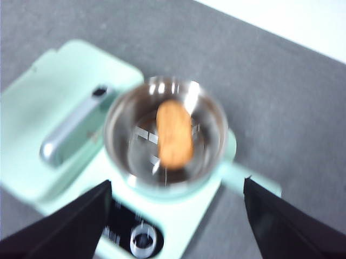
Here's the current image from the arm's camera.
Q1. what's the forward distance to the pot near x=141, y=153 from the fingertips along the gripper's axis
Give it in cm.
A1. Approximately 20.2 cm.

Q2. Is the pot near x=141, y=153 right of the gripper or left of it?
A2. Left.

